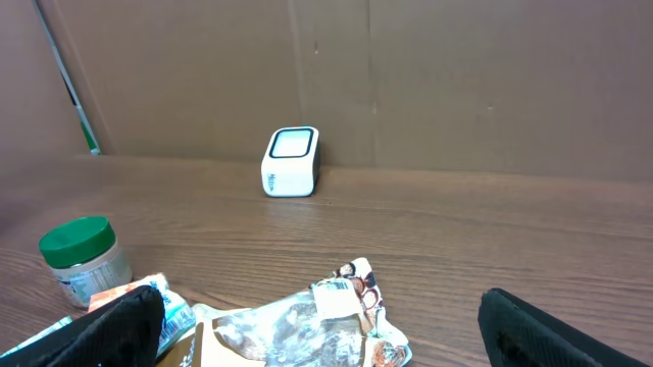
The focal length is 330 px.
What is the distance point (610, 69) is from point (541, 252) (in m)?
0.285

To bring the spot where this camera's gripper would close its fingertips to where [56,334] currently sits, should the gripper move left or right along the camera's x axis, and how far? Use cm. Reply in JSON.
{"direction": "left", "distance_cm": 5.2}

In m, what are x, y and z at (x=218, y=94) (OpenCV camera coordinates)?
(-0.229, -0.193, 0.723)

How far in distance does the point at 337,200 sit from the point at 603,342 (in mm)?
356

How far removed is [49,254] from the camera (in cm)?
33.7

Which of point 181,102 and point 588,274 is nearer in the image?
point 588,274

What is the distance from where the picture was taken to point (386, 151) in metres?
0.629

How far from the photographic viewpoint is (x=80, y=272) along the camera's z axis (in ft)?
1.137

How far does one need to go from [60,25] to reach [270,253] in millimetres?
860

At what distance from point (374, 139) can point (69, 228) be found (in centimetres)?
48.1

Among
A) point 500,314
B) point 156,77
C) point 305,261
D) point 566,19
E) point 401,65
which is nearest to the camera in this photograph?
point 500,314

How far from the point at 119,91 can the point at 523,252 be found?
940mm

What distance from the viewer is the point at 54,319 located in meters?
0.361

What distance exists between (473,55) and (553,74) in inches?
4.49

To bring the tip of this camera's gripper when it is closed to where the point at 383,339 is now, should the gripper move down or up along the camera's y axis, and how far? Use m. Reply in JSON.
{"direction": "down", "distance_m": 0.091}

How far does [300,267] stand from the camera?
397 millimetres

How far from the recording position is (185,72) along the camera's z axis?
734mm

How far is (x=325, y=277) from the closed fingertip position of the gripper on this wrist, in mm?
292

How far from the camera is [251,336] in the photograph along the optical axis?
0.284m

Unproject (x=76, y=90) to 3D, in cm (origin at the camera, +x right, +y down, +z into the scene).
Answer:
(-68.8, -25.6, 91.0)

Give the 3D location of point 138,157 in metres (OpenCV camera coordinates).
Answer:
(-0.497, -0.066, 0.882)

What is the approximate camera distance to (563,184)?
511mm

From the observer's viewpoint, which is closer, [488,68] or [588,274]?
[588,274]

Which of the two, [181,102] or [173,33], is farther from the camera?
[181,102]

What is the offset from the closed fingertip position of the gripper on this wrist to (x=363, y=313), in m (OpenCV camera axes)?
(0.036, 0.081, 0.196)

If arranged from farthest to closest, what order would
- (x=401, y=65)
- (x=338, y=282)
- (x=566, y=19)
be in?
(x=401, y=65) → (x=566, y=19) → (x=338, y=282)

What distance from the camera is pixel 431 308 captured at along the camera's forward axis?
0.321 meters
